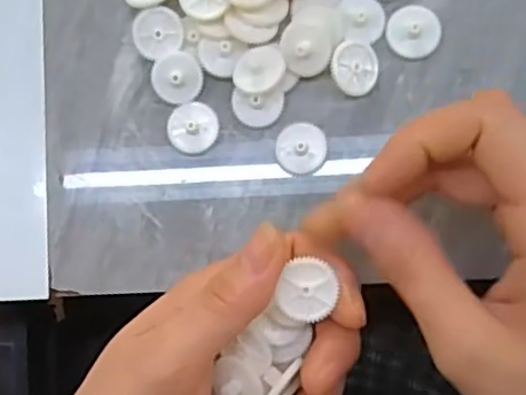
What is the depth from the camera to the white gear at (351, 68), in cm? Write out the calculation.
Opposite edges: (354, 39), (354, 97)
True span across the view ≈ 2.4 cm
Apparent span = 97 - 39 = 58 px
Focal length ≈ 670 px
Depth = focal length · true span / apparent span = 670 · 2.4 / 58 = 27.7 cm
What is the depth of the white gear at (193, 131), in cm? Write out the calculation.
Opposite edges: (193, 101), (193, 155)
True span across the view ≈ 2.2 cm
Apparent span = 155 - 101 = 54 px
Depth = focal length · true span / apparent span = 670 · 2.2 / 54 = 27.3 cm
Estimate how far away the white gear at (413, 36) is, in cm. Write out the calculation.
Opposite edges: (385, 32), (442, 32)
True span across the view ≈ 2.3 cm
Apparent span = 442 - 385 = 57 px
Depth = focal length · true span / apparent span = 670 · 2.3 / 57 = 27.0 cm
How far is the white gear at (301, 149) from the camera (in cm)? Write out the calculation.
Opposite edges: (300, 122), (300, 176)
True span across the view ≈ 2.2 cm
Apparent span = 176 - 122 = 54 px
Depth = focal length · true span / apparent span = 670 · 2.2 / 54 = 27.3 cm
